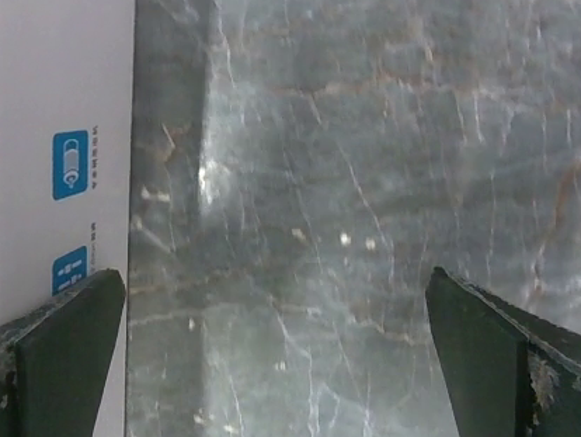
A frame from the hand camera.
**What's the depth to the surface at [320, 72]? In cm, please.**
About 15 cm from the camera.

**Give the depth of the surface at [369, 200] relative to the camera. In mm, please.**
Around 153 mm.

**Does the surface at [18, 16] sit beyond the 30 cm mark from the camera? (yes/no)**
No

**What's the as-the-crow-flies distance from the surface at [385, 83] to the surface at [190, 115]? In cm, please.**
Around 6 cm.

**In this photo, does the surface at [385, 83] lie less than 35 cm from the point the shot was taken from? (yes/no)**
Yes

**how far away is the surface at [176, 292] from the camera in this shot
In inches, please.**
That's 7 in.

